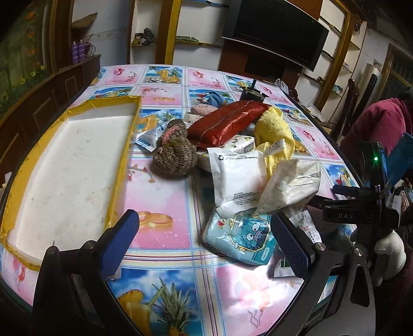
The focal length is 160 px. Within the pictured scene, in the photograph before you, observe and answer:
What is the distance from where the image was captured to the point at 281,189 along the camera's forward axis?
0.14 meters

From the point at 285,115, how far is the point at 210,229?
1.438ft

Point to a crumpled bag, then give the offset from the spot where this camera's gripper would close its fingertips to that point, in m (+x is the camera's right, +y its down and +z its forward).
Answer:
(289,184), offset (0.085, -0.020, 0.013)

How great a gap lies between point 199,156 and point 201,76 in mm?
418

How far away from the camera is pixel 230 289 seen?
12.3 cm

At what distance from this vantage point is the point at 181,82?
0.45 meters

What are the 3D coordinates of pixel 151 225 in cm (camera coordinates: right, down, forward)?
(-5.8, 6.1, 15.8)

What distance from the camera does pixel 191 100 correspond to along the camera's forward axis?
14.36 inches

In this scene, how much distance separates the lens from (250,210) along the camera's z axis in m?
0.16

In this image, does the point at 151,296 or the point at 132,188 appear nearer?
the point at 151,296

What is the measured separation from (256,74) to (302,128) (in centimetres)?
147.8

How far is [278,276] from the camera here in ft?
0.44

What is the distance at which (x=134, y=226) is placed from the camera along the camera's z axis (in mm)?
99

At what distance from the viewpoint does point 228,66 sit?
141.1 cm

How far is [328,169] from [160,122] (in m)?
0.38

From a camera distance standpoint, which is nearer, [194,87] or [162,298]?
[162,298]

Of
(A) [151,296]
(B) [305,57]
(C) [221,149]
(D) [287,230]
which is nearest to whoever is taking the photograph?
(D) [287,230]

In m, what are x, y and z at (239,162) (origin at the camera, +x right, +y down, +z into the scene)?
(0.038, -0.007, 0.172)
